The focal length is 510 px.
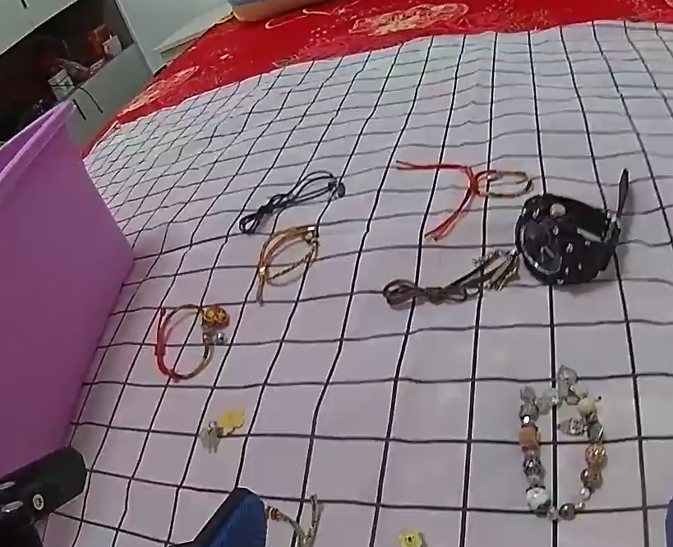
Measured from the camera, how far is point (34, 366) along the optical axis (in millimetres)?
356

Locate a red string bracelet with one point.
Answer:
(472, 187)

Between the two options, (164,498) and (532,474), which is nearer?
(532,474)

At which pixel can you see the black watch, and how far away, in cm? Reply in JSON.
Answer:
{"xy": [569, 238], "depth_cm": 28.4}

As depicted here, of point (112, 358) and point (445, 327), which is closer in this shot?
point (445, 327)

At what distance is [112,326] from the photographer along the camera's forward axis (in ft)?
1.484

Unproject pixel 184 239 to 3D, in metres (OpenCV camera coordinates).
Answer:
(-0.156, -0.038, 0.501)

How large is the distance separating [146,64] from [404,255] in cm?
249.7

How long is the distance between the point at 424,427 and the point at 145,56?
2.629 meters

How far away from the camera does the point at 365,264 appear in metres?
0.382

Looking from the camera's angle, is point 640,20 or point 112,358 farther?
point 640,20

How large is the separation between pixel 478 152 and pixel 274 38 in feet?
2.513

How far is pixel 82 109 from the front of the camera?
6.558 feet

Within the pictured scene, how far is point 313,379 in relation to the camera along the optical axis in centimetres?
32.4

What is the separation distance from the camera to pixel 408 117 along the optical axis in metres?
0.542

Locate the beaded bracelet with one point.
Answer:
(563, 452)

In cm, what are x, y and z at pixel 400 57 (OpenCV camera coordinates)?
(7.5, -31.4, 68.1)

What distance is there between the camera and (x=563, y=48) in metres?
0.580

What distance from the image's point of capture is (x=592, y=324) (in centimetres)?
27.7

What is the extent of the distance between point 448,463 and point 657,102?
0.437 metres
